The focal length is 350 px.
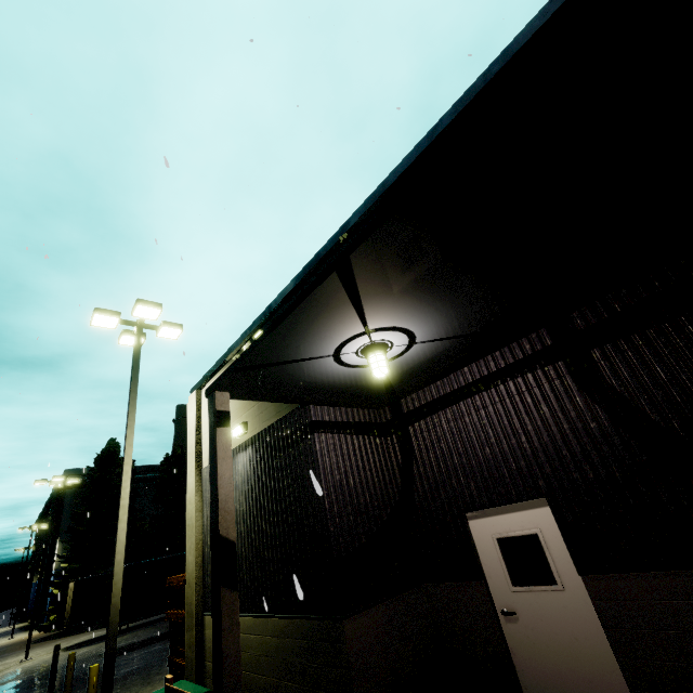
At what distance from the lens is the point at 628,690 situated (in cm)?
428

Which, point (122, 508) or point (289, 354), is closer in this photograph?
point (289, 354)

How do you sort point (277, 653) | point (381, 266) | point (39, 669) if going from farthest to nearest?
point (39, 669)
point (277, 653)
point (381, 266)

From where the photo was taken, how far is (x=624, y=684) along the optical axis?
431 centimetres

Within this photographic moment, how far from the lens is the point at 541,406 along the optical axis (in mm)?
5449

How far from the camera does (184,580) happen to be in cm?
994

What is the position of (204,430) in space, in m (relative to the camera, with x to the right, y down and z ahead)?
(-4.33, 2.55, 10.53)

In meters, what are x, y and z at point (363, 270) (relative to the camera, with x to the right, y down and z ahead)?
(0.17, -0.76, 3.44)

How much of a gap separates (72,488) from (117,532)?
149ft

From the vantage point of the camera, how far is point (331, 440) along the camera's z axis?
21.8ft

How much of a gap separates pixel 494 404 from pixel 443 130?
14.6 feet

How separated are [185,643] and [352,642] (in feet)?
20.2

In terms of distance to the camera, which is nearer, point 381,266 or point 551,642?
point 381,266

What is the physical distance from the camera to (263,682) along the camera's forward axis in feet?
20.8

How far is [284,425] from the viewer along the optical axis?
7.25m

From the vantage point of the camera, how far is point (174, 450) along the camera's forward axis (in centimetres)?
3538

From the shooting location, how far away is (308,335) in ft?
14.3

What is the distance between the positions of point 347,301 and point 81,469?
53597 mm

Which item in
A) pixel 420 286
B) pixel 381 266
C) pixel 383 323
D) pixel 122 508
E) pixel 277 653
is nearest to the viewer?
pixel 381 266

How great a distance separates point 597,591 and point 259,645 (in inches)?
233

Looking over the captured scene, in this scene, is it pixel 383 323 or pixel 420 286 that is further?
pixel 383 323

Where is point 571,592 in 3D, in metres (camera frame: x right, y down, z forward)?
(3.15, 3.46, 4.86)

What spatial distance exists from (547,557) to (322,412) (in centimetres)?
426
